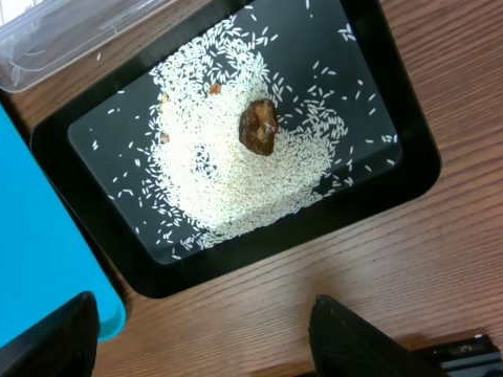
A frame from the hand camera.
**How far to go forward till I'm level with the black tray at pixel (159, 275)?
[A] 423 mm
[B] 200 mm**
[B] 200 mm

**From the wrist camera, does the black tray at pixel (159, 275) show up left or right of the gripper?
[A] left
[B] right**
[A] left

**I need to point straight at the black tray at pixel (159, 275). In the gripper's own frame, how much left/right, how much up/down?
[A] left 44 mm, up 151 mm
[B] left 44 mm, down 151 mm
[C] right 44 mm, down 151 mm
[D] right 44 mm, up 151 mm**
[B] left 44 mm, down 151 mm

